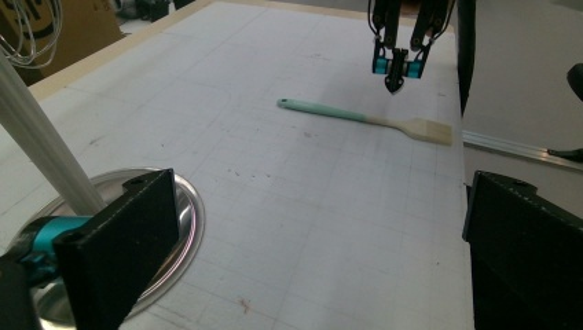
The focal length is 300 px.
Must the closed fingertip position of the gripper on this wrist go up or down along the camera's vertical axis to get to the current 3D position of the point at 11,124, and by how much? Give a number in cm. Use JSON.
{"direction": "up", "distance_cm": 2.8}

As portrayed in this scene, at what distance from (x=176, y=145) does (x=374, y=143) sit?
0.696ft

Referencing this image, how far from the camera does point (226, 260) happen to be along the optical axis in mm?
225

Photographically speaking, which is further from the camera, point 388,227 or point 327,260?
point 388,227

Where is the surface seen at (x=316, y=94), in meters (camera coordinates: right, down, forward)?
(0.033, -0.092, 0.392)

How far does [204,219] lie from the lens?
25.1cm

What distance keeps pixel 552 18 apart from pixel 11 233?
3388 mm

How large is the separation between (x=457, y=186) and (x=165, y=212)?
10.67 inches

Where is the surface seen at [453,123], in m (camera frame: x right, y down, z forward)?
(0.188, -0.049, 0.348)

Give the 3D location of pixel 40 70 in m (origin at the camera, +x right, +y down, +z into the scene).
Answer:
(-1.150, -0.429, 1.355)

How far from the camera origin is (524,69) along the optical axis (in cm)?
176.4

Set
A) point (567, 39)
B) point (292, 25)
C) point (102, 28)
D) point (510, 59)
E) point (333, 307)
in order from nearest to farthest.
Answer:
point (333, 307), point (292, 25), point (102, 28), point (510, 59), point (567, 39)

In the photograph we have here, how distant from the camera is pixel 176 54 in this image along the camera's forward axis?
47.2cm

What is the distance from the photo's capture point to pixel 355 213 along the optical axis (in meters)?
0.257

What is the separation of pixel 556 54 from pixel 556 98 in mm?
635

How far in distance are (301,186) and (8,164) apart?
29.3 centimetres

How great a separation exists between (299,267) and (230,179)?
4.27 inches

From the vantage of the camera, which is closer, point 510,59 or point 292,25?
point 292,25

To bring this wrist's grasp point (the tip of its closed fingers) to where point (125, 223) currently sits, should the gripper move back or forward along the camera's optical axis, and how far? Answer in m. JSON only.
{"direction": "back", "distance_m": 0.043}

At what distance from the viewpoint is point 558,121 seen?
1.392 m

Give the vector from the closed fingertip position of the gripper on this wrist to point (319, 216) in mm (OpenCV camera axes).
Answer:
(14, 37, 141)

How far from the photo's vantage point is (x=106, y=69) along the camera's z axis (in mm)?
436

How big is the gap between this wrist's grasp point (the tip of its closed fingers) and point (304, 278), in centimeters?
12.7

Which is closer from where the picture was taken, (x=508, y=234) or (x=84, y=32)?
(x=508, y=234)

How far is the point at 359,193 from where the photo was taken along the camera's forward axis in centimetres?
27.3

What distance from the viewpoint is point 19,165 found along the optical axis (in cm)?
29.4

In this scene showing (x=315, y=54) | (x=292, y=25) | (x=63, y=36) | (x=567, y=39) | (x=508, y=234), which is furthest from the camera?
(x=567, y=39)
